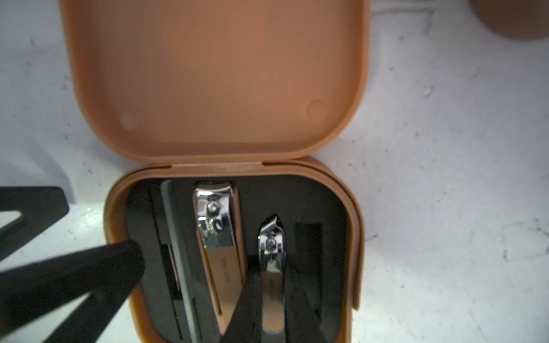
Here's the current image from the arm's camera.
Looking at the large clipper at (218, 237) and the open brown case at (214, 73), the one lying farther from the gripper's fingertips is the open brown case.
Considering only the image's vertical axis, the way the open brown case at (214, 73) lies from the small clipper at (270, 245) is up.
